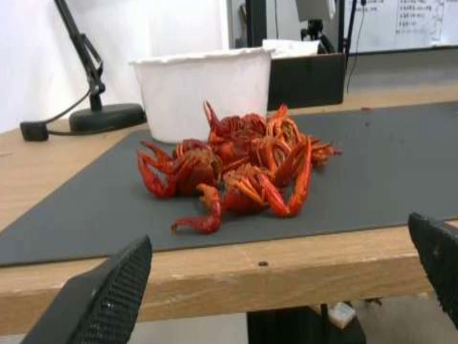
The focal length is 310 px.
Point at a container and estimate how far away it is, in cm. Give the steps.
Location: (230, 79)
Endpoints: (143, 102), (268, 89)
Size in pixels = √((268 − 143)² + (102 − 89)²) = 126 px
Physical size ≈ 18.3 cm
Distance = focal length × physical size ÷ size in pixels = 310 × 18.3 ÷ 126 = 45.0 cm
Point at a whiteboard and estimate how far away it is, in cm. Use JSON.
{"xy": [412, 11], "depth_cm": 232.7}
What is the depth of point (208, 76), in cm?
40.1
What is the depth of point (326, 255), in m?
0.186
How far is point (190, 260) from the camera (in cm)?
19.4
